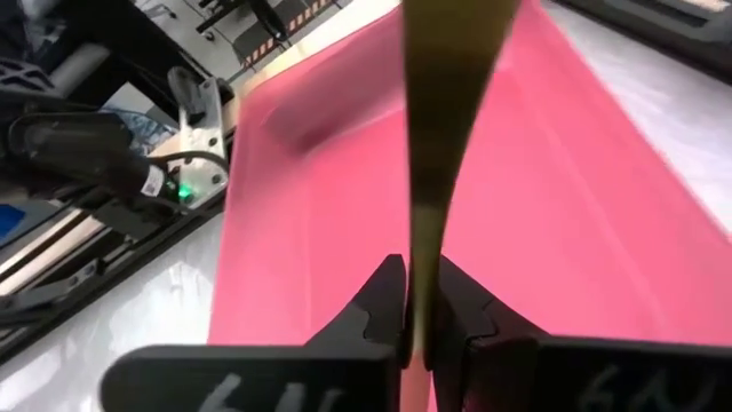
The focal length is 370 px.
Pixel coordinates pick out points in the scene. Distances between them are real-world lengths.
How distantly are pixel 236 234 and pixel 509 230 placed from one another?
145 millimetres

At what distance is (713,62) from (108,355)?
445mm

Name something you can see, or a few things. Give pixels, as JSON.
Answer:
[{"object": "narrow stretch", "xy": [422, 269]}, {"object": "yellowish handle", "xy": [440, 104]}]

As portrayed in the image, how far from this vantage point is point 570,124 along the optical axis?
0.194m

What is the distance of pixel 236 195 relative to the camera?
0.691 ft

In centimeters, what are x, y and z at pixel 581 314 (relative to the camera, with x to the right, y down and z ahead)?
(9.3, 4.7, 16.3)

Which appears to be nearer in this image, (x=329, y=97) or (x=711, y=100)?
(x=711, y=100)

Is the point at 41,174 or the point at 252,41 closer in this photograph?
the point at 41,174

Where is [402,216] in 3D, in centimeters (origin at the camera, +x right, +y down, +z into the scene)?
(1.9, 0.5, 23.1)

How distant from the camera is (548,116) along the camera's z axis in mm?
212

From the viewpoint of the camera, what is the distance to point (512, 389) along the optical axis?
51mm

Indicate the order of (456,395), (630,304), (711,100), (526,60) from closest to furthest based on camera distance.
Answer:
1. (456,395)
2. (630,304)
3. (711,100)
4. (526,60)

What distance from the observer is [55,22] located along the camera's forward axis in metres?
0.553

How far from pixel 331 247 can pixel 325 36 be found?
0.844ft

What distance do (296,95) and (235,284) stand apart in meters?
0.143

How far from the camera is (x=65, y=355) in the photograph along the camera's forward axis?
32.4 centimetres

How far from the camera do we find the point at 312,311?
22.5 centimetres

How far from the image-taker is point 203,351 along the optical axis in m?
0.035
